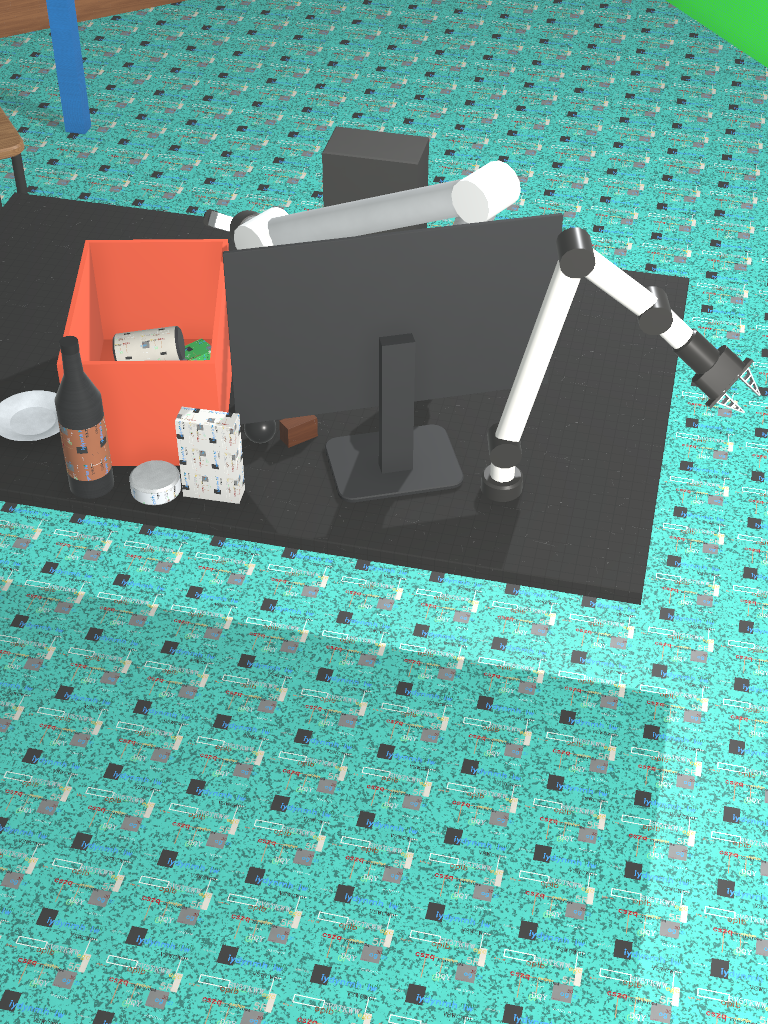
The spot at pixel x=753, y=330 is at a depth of 4.3m.
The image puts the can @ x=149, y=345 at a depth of 2.8m.
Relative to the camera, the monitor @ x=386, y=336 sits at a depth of 2.5m.
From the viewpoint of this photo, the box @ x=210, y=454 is 2.6m away.
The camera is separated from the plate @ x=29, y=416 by 2.8m.
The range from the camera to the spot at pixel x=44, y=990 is 2.8m.
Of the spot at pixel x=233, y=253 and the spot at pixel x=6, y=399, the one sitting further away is the spot at pixel x=6, y=399.
